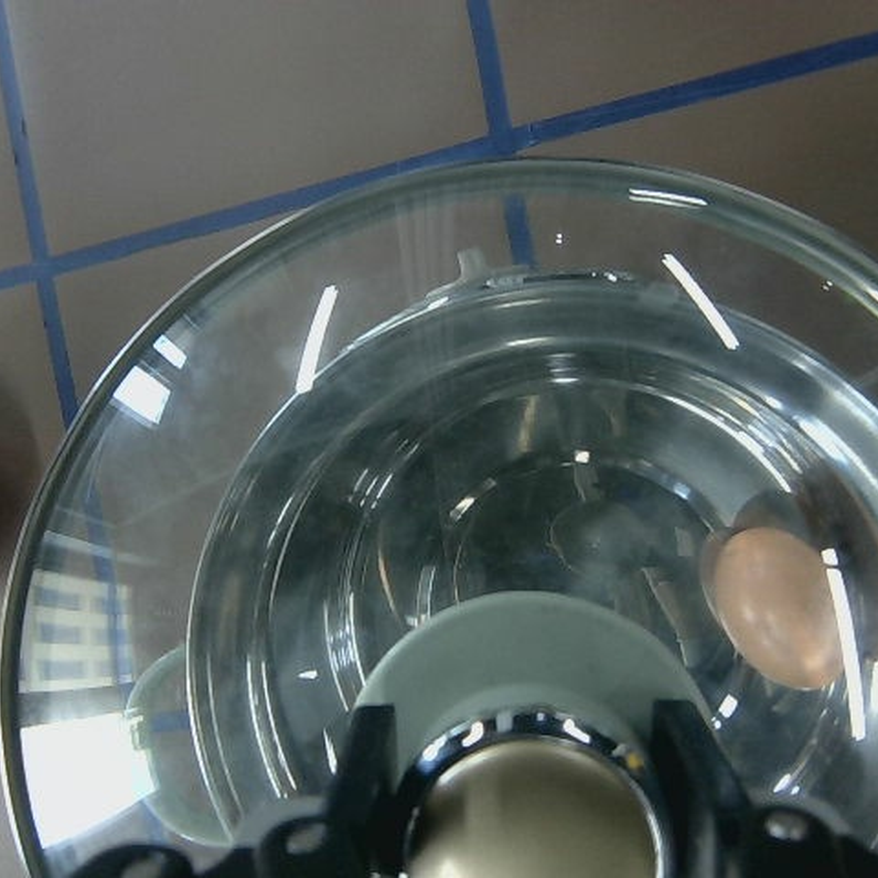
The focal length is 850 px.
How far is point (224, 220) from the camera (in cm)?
41.0
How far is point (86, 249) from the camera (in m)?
0.425
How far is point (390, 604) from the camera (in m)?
0.286
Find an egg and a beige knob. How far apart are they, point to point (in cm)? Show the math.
Egg: at (769, 577), depth ≈ 26.7 cm
Beige knob: at (529, 809), depth ≈ 12.6 cm
Difference in the image plane ≈ 8.7 cm
Depth difference = 26.7 − 12.6 = 14.1 cm
Straight-line distance = √(difference in the image plane² + depth difference²) = √(8.7² + 14.1²) = 16.6 cm
